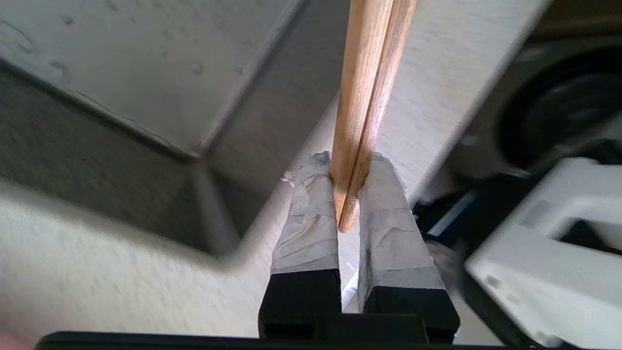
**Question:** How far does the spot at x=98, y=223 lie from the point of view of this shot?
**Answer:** 7.0 in

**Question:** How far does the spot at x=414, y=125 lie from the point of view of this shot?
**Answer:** 9.9 in

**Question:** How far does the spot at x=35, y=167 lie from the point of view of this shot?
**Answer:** 7.4 in

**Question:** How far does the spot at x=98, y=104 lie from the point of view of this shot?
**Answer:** 13.8 in

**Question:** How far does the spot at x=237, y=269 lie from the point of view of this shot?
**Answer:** 8.6 in

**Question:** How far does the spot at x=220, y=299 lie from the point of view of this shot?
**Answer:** 8.7 in

